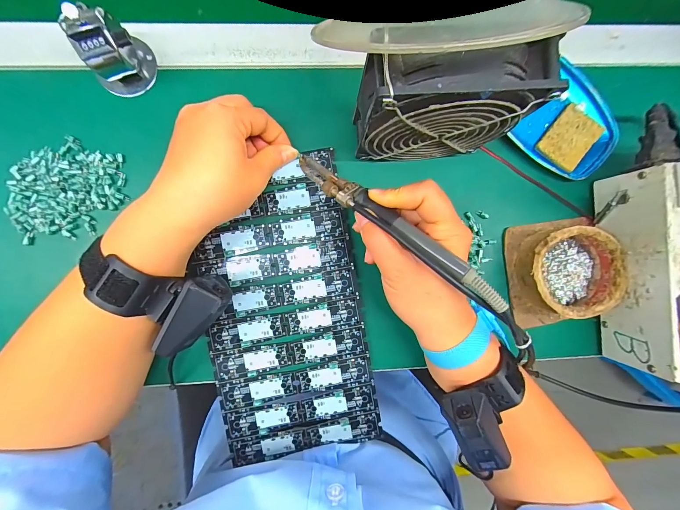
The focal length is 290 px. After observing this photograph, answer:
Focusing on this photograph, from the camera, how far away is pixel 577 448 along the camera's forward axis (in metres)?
0.257

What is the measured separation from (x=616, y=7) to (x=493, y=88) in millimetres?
743

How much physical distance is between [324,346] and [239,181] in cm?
16.9

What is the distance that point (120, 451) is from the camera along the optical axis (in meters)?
0.806

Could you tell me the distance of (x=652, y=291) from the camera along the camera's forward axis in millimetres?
249

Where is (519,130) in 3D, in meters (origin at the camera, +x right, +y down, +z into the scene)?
(0.180, -0.126, 0.297)

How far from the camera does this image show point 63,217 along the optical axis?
269 mm

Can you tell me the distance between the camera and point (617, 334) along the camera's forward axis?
28.3 cm

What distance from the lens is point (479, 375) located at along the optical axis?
237 millimetres

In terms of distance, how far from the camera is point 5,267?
0.273 metres

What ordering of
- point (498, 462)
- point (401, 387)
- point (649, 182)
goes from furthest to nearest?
1. point (401, 387)
2. point (649, 182)
3. point (498, 462)

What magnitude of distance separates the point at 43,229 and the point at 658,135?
0.550 metres

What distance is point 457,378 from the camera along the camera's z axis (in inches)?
9.65

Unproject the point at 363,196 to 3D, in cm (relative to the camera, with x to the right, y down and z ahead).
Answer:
(1.8, -4.7, 23.5)

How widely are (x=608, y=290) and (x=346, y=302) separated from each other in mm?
244

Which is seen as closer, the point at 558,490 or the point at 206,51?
the point at 558,490

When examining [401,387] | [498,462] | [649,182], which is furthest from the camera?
[401,387]

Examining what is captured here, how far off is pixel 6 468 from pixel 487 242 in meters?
0.410

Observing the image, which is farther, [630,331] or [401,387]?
[401,387]

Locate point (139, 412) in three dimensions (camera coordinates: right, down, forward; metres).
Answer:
(-0.567, 0.447, 0.833)

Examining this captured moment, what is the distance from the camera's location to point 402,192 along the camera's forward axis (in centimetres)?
21.6

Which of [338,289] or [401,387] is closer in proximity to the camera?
[338,289]

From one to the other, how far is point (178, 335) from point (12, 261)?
0.195m
